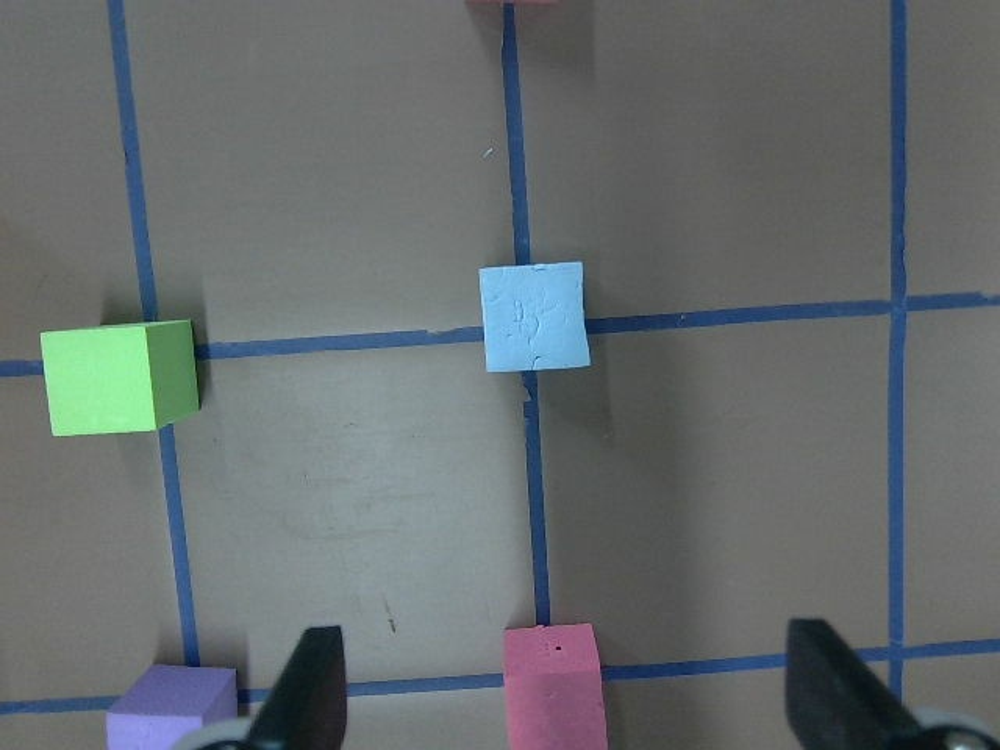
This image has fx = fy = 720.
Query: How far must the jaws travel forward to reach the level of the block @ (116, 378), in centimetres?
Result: 25.3 cm
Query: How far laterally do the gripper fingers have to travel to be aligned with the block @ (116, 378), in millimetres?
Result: Left: 234 mm
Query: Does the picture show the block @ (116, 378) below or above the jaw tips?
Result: Above
